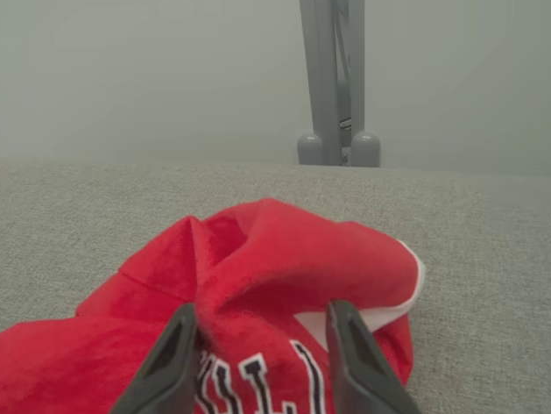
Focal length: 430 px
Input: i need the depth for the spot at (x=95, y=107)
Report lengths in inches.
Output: 28.6 in.
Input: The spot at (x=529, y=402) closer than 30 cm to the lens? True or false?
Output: True.
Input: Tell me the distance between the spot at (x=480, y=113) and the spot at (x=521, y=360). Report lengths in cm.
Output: 42.4 cm.
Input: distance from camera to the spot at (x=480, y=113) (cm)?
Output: 54.5 cm.
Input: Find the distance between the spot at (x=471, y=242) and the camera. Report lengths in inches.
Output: 9.9 in.
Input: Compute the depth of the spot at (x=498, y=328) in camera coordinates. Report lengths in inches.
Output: 7.8 in.
